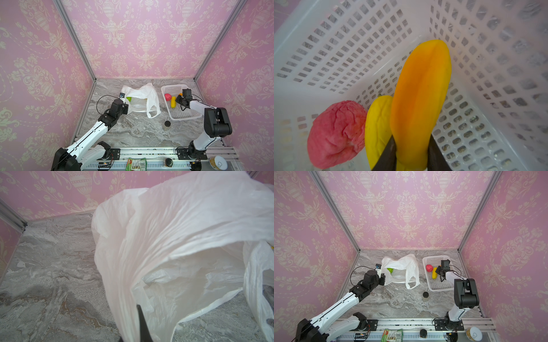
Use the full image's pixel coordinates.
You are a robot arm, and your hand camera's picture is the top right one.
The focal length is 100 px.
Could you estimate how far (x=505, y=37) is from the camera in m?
0.061

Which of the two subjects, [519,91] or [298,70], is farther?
[298,70]

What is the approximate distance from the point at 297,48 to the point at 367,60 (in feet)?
0.234

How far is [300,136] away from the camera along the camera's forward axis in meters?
0.128

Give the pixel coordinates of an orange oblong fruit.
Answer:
(422, 88)

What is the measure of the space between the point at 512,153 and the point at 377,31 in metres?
0.208

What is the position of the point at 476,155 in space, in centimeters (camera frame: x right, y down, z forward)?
(7.8, 8.2, 11.6)

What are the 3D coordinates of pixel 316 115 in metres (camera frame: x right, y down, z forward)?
(-0.155, 0.049, 0.157)

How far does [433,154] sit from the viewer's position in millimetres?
69

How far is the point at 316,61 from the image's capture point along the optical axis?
120 millimetres

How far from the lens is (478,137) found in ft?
0.387

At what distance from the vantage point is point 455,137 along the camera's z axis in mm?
126

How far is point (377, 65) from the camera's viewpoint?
16.7cm

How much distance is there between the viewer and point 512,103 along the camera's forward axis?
3.09 inches

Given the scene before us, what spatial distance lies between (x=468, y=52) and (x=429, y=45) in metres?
0.041

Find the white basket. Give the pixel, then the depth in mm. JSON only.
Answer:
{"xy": [348, 51], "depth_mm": 129}

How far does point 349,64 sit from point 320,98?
76 millimetres

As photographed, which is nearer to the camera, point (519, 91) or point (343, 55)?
point (519, 91)

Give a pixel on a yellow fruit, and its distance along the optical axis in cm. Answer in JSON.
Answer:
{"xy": [377, 125], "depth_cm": 9.1}

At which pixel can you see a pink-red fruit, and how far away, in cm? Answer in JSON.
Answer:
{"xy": [336, 133], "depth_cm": 10.9}
